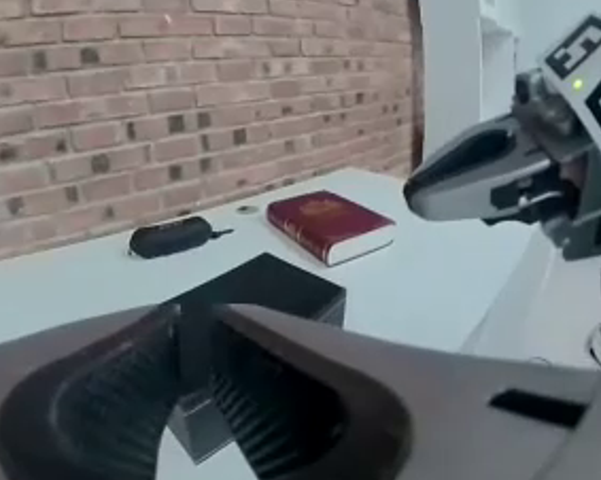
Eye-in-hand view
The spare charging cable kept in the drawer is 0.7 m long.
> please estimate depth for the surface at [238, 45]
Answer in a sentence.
The camera is 700 mm from the surface at [238, 45].
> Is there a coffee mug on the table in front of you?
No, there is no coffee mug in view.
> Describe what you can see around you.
A white table stands by a brick wall, with a dark red book, a small black case and a black box on it. My gripper's dark jaws are at the bottom of the view, by the black box. Another robotic gripper reaches in from the right.
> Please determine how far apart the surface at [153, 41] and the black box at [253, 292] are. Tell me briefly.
About 578 mm apart.
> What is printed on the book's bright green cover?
The cover is dark red, with a gold design.
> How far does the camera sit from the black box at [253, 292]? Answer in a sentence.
I'd say 350 mm.
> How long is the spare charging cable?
0.7 m
